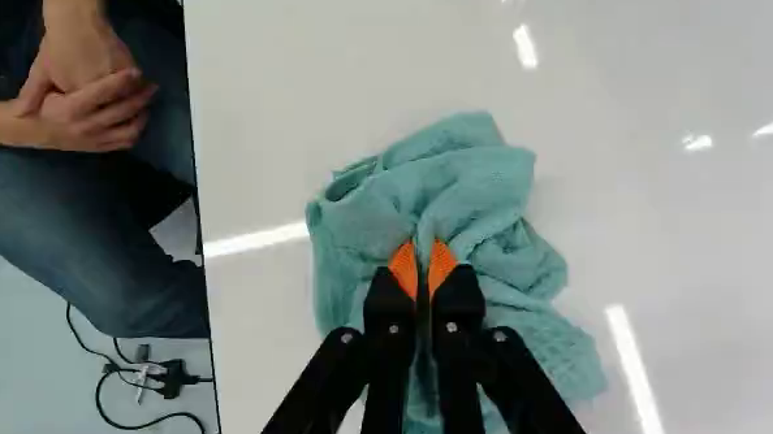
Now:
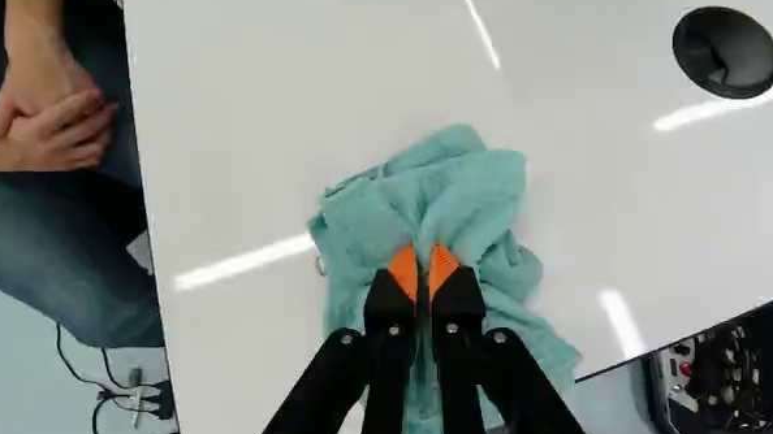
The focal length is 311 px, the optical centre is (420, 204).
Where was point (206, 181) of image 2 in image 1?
[270, 201]
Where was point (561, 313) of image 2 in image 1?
[669, 401]
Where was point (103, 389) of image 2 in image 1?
[109, 361]
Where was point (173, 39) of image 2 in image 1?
[239, 32]
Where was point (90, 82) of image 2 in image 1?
[131, 61]
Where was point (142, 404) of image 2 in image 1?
[147, 381]
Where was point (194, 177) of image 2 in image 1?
[257, 195]
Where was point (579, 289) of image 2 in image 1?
[691, 374]
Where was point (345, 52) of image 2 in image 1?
[435, 68]
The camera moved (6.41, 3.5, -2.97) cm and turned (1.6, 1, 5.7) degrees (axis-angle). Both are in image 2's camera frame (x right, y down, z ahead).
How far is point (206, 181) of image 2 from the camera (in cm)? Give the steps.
In image 1: (270, 201)
Lens distortion: small
With the camera's turn undone = (270, 201) rotated by (-1.6, -1, -5.7) degrees = (264, 225)
Parallax in x = 264 - 206 = 58 px
Pixels from centre = 264 - 420 = -156 px
Depth = (focal length * move right - pixels from centre * move ahead) / parallax = (311 * 6.41 - (-156) * (-2.97)) / 58 = (1993.51 - 463.32) / 58 = 1530.19 / 58 = 26.4 cm
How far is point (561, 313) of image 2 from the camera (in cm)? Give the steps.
In image 1: (669, 401)
Lens distortion: small
With the camera's turn undone = (669, 401) rotated by (-1.6, -1, -5.7) degrees = (683, 385)
Parallax in x = 683 - 561 = 122 px
Pixels from centre = 683 - 420 = 263 px
Depth = (focal length * move right - pixels from centre * move ahead) / parallax = (311 * 6.41 - 263 * (-2.97)) / 122 = (1993.51 - (-781.11)) / 122 = 2774.62 / 122 = 22.7 cm
